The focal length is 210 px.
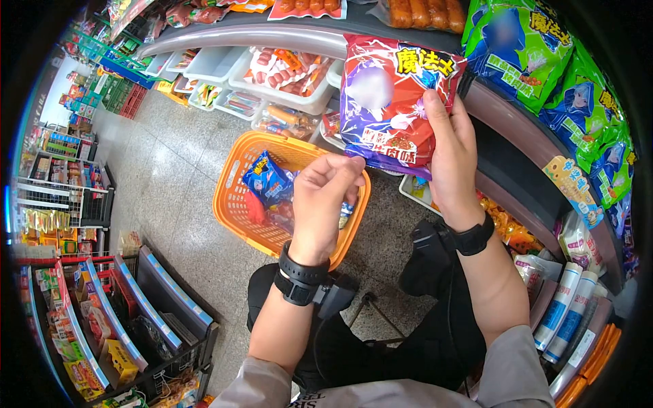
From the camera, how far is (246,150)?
0.623m

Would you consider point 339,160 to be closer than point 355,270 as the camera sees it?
Yes

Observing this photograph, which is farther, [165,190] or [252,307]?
[165,190]

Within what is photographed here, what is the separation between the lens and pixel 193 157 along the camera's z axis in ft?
3.104

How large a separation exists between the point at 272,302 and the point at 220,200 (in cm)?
46.4

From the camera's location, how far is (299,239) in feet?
0.755

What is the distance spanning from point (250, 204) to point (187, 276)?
2.233ft

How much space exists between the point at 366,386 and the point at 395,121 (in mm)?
361

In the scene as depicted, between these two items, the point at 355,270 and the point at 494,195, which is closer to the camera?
the point at 494,195

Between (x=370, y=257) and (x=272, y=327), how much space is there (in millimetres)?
563

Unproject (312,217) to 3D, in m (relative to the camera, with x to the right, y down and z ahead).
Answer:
(-0.016, 0.010, 0.218)

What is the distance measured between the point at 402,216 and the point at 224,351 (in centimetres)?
116.4

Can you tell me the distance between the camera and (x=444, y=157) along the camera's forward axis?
16.6 cm

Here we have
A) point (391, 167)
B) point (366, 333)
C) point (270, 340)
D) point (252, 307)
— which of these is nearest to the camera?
point (391, 167)

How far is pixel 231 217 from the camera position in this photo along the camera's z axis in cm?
61.6

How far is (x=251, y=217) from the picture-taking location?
0.675 meters

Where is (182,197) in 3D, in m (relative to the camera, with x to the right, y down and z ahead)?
(-0.809, -0.058, 0.948)

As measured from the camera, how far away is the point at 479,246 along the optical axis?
0.185m

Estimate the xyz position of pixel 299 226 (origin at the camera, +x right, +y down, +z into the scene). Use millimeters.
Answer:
(-32, 21, 230)

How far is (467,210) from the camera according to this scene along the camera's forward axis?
179mm

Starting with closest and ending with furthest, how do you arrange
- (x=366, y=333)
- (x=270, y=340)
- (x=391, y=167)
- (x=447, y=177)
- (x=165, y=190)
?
(x=447, y=177) → (x=391, y=167) → (x=270, y=340) → (x=366, y=333) → (x=165, y=190)

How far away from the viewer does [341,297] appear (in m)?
0.252

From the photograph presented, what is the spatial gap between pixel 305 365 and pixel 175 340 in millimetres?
736
